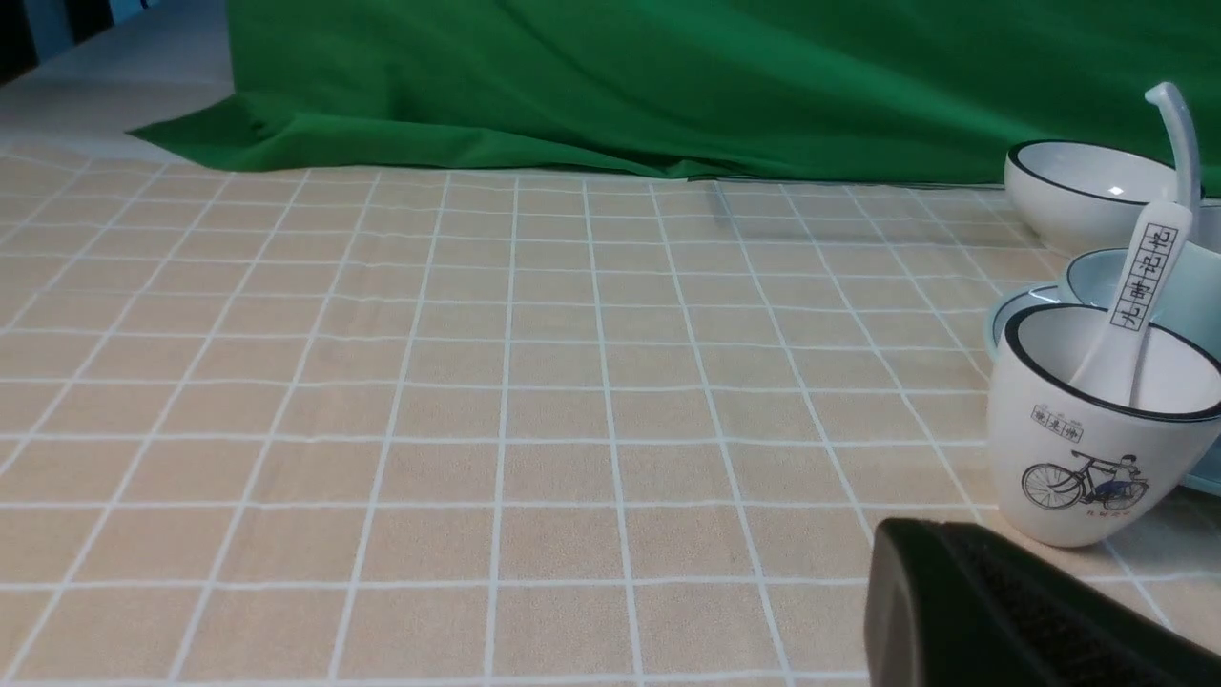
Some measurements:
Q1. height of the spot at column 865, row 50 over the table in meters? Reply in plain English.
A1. Measured up from the table, the spot at column 865, row 50 is at 0.091 m.

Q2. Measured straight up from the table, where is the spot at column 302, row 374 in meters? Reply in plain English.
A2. The spot at column 302, row 374 is 0.000 m above the table.

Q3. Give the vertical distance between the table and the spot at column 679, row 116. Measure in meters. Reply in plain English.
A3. Measured up from the table, the spot at column 679, row 116 is at 0.040 m.

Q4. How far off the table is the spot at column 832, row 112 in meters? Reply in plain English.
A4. Relative to the table, the height of the spot at column 832, row 112 is 0.049 m.

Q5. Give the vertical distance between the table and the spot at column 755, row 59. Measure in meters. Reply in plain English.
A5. Relative to the table, the height of the spot at column 755, row 59 is 0.083 m.

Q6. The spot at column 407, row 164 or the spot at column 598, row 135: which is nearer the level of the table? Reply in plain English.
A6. The one that's lower is the spot at column 407, row 164.

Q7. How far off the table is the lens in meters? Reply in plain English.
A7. The camera is 0.234 m above the table.

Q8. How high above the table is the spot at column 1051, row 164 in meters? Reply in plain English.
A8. Relative to the table, the height of the spot at column 1051, row 164 is 0.043 m.

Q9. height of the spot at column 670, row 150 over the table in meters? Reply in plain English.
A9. The spot at column 670, row 150 is 0.016 m above the table.

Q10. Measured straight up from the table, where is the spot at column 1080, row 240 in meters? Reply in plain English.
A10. The spot at column 1080, row 240 is 0.023 m above the table.

